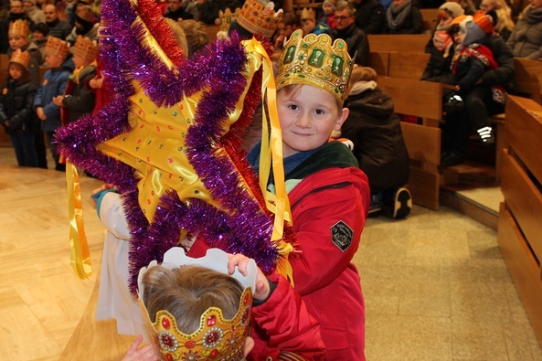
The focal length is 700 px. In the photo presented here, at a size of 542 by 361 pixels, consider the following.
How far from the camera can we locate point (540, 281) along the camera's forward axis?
3.05m

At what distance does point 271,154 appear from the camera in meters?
1.37

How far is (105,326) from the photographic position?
2.66 meters

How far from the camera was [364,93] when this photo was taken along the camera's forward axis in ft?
15.5

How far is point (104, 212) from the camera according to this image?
5.71 ft

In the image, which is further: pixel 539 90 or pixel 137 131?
pixel 539 90

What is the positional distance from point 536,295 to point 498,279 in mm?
661

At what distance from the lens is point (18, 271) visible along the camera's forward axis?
10.9 feet

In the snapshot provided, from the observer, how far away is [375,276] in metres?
3.83

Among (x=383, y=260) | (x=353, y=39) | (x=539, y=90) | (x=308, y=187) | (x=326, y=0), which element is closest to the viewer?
(x=308, y=187)

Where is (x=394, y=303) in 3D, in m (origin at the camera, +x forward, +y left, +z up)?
(3.47, -0.61, -0.61)

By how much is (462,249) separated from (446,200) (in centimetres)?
97

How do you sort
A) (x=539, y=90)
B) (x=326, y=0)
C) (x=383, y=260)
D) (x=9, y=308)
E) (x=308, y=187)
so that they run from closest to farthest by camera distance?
(x=308, y=187) → (x=9, y=308) → (x=383, y=260) → (x=539, y=90) → (x=326, y=0)

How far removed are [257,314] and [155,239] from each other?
0.82 ft

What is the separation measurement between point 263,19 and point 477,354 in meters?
1.66

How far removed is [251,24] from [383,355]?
149 cm

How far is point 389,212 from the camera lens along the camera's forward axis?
4.90 metres

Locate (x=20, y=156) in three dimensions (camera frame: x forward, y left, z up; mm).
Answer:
(6549, 2312, 220)

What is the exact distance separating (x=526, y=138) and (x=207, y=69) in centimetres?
275

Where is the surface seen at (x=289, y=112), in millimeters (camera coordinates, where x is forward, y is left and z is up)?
(1596, -42, 154)

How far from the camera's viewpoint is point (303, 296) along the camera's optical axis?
156 centimetres

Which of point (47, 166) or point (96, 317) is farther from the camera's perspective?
point (47, 166)

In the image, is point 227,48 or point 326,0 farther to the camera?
point 326,0
